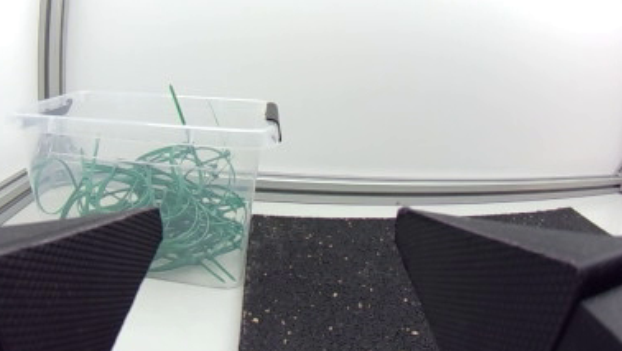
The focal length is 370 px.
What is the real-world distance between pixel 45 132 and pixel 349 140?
47.8 cm

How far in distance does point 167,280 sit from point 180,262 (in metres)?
0.03

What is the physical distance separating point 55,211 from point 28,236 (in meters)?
0.37

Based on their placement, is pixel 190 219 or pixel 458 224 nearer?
pixel 458 224

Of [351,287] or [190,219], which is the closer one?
[190,219]

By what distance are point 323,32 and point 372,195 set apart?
0.29 m

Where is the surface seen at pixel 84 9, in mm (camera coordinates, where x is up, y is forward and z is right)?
(276, 509, -389)

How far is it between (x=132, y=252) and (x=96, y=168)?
11.42 inches

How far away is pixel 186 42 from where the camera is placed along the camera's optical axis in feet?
1.82

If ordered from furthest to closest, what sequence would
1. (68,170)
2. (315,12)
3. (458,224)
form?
(315,12) > (68,170) > (458,224)

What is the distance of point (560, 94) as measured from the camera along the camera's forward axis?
0.67 m

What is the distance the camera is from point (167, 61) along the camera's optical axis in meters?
0.56

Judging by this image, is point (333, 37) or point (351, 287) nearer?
point (351, 287)

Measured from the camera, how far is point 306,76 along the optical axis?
23.61 inches

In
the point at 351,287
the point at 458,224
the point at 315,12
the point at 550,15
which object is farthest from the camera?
the point at 550,15

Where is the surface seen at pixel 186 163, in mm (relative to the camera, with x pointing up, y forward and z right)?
(8, 312, -107)

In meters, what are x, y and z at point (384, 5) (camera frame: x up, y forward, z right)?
(0.280, 0.574, 0.128)

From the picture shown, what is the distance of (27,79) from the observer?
18.21 inches

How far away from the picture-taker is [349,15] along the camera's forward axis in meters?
0.57

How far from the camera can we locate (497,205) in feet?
2.17

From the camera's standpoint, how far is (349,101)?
62.2 cm

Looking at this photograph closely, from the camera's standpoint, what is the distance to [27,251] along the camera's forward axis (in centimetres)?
4.3

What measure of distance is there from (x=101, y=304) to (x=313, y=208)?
53.8 centimetres
